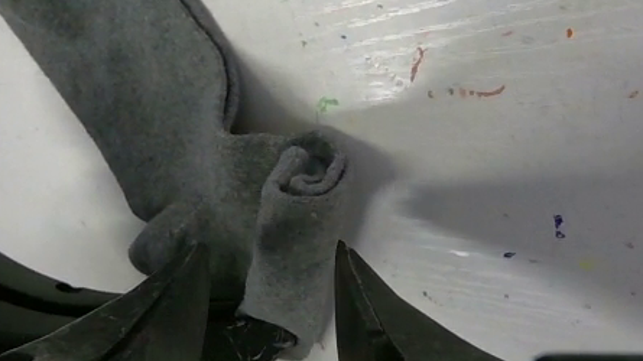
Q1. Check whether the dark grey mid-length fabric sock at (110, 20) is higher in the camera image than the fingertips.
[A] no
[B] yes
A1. B

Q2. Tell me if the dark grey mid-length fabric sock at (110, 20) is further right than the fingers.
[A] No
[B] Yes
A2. A

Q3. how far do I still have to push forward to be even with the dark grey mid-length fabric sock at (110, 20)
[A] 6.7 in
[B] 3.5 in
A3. B

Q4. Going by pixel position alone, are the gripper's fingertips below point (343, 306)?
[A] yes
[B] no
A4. B

